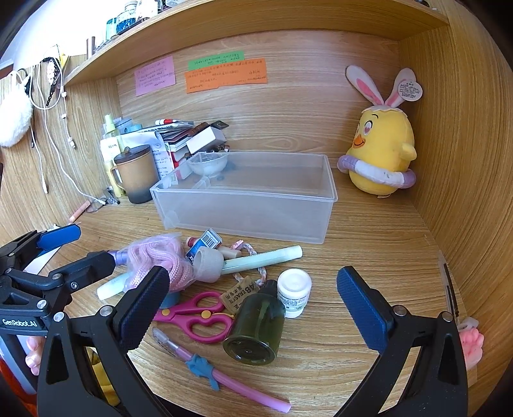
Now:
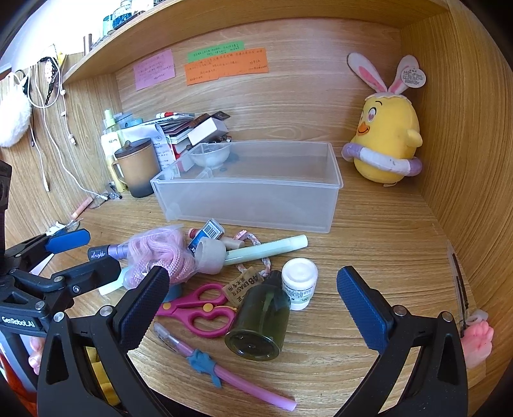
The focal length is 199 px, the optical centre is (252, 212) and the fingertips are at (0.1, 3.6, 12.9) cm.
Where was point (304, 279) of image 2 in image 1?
[298, 288]
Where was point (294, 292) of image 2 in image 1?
[289, 300]
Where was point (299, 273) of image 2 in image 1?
[294, 283]
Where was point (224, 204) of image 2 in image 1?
[222, 214]
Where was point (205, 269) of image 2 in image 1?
[203, 278]
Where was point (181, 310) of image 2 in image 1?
[180, 316]
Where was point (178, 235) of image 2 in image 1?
[176, 243]
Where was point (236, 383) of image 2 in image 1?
[233, 386]
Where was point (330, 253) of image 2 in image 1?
[323, 264]
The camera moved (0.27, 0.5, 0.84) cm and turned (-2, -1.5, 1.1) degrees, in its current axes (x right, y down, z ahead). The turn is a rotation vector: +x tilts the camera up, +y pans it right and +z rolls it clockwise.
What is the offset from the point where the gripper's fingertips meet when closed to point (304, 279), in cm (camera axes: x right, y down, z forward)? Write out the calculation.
Match in image 1: (298, 288)
Lens distortion: small
Without the rotation = (298, 288) rotated by (2, 1.5, -1.1) degrees = (304, 280)
Parallax in y = 280 − 279 = 1 px, too small to triangulate
Depth by eye ≈ 14.3 cm
Right of the camera ≈ 4.0 cm
Down from the camera ≈ 5.1 cm
Offset = (right, down, depth) − fingertips = (4.0, 5.1, 14.3) − (0.1, 3.6, 12.9) = (3.9, 1.5, 1.4) cm
Is that point where the fingertips would close? maybe
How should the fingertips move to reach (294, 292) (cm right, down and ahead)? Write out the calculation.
Match in image 1: (289, 300)
Lens distortion: small
Without the rotation = (289, 300) rotated by (2, 1.5, -1.1) degrees = (295, 291)
Parallax in x = 295 − 294 = 1 px, too small to triangulate
Depth by eye ≈ 14.4 cm
Right of the camera ≈ 3.3 cm
Down from the camera ≈ 6.2 cm
Offset = (right, down, depth) − fingertips = (3.3, 6.2, 14.4) − (0.1, 3.6, 12.9) = (3.2, 2.6, 1.5) cm
Is that point where the fingertips would close? no
